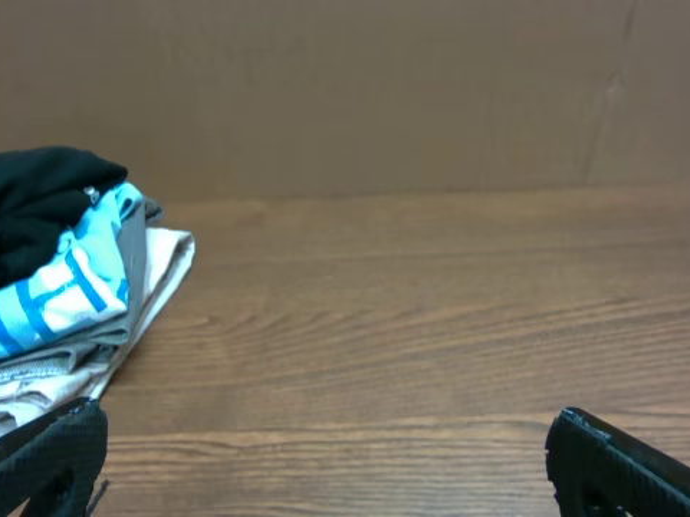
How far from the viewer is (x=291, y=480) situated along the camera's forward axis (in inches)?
10.42

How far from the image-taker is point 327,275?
454 mm

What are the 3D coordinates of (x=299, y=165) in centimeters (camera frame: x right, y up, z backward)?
(-5.8, 11.7, -59.2)

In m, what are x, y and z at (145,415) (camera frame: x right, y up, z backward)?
(-0.132, -0.105, -0.305)

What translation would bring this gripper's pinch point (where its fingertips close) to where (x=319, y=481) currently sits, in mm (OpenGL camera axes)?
(-11, -93, -169)

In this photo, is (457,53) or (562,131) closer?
(457,53)

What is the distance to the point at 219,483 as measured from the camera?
10.35 inches

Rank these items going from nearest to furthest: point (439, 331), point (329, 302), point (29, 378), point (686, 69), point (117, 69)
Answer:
point (29, 378) < point (439, 331) < point (329, 302) < point (117, 69) < point (686, 69)

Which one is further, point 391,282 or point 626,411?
point 391,282

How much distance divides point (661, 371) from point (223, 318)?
13.28 inches

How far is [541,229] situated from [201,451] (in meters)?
0.424

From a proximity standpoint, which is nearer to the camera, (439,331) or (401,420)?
(401,420)

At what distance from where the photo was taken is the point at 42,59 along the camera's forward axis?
19.80 inches

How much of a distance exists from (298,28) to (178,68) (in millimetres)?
141

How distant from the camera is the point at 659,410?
30.8cm

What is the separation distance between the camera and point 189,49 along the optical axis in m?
0.507

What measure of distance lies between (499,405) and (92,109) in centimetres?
53.1

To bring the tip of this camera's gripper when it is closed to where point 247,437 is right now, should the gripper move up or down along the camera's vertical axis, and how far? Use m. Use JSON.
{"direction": "down", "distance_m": 0.078}

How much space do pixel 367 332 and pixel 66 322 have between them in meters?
0.214

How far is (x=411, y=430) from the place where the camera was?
0.295 meters

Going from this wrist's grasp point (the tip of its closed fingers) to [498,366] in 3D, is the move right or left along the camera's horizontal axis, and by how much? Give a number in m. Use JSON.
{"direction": "right", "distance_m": 0.115}

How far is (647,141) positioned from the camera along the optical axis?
0.607 metres

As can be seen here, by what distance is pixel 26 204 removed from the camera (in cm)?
33.7

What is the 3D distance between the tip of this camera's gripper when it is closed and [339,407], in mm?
225

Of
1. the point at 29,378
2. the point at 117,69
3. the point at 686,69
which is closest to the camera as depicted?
the point at 29,378

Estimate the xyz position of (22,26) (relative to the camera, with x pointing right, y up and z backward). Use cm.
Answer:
(-34.4, 24.7, -48.3)

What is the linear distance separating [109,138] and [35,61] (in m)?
0.107
